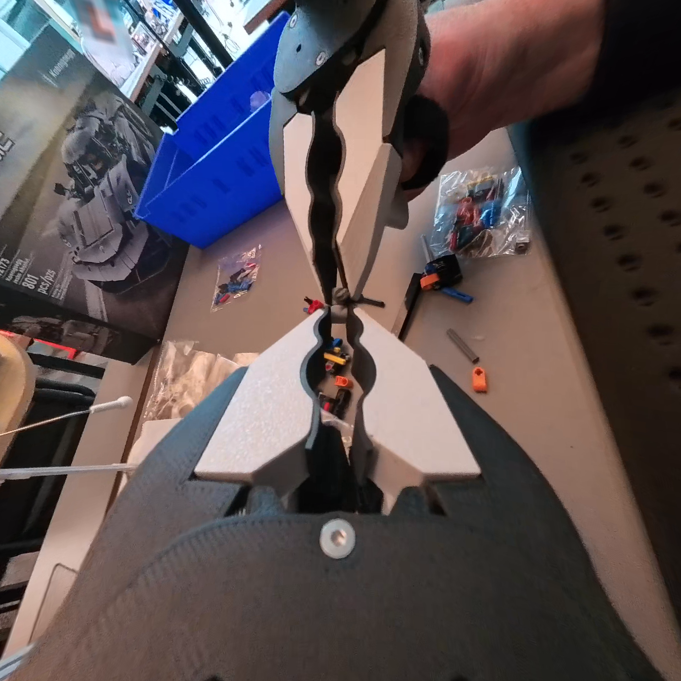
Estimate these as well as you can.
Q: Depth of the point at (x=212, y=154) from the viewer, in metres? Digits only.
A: 0.341
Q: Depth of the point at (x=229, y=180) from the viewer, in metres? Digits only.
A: 0.376
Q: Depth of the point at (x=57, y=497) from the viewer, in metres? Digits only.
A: 0.963
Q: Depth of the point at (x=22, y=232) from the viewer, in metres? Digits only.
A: 0.339
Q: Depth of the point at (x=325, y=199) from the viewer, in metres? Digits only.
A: 0.143
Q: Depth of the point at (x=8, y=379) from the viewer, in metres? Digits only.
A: 0.206
